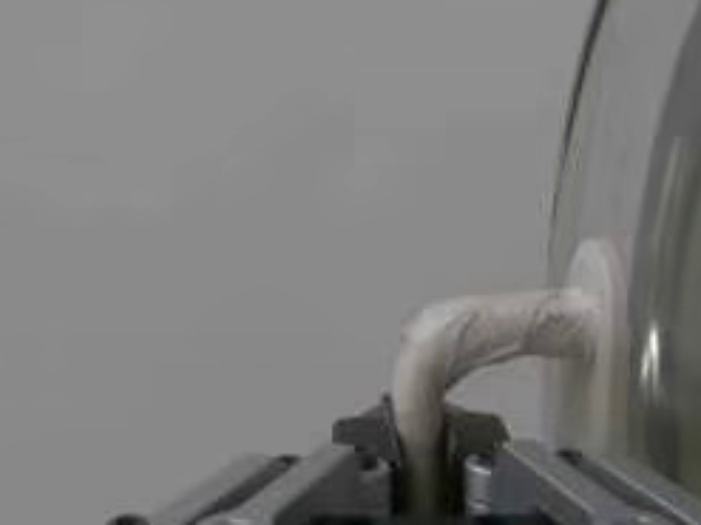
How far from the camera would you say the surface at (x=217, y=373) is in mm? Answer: 536 millimetres
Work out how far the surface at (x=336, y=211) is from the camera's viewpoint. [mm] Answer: 525 millimetres
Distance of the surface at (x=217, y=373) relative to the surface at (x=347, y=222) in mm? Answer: 113 millimetres
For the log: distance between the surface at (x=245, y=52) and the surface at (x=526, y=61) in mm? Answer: 156 millimetres
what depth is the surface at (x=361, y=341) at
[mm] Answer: 536 millimetres
